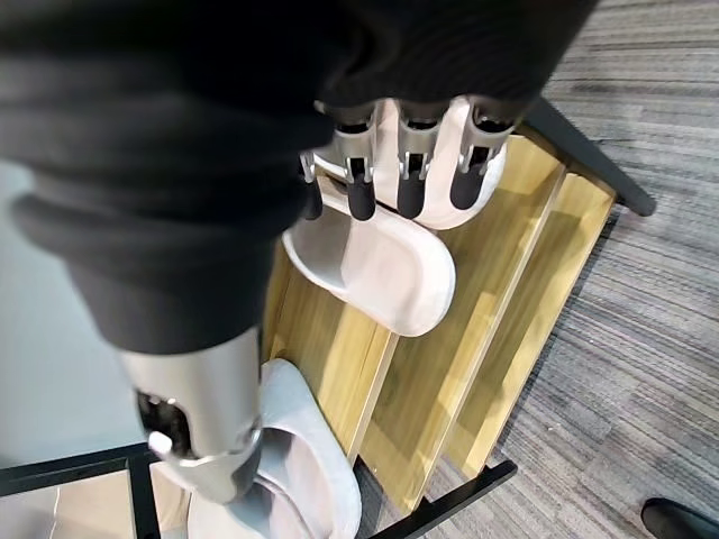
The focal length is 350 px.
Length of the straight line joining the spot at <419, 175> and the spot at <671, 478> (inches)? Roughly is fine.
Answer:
approximately 25 in
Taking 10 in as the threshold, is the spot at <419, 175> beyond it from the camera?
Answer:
no
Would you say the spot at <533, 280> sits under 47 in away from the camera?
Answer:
yes
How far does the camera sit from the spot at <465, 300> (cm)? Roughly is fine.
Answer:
approximately 44 cm
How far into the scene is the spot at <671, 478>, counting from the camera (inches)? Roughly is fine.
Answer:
approximately 19 in
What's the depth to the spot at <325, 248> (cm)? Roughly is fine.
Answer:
approximately 34 cm
